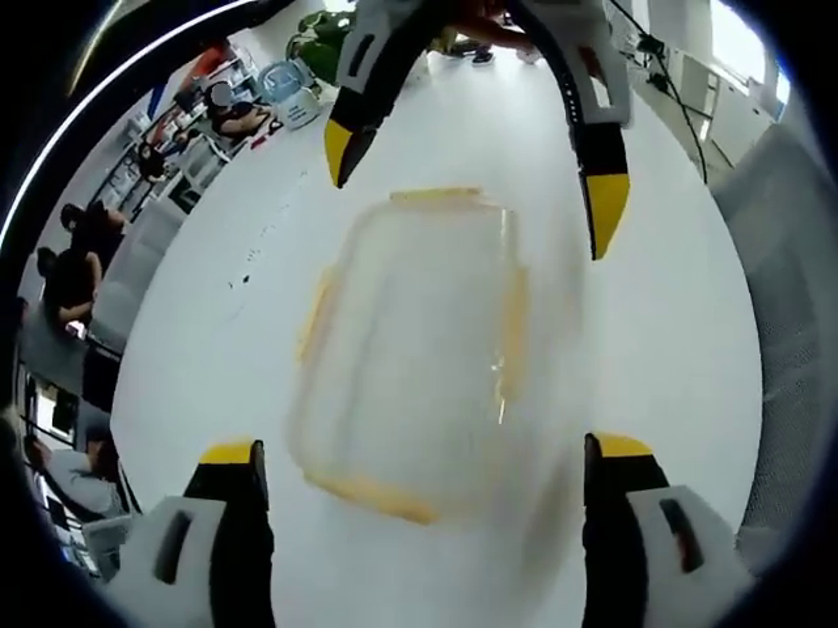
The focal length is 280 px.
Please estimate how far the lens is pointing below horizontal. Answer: approximately 60°
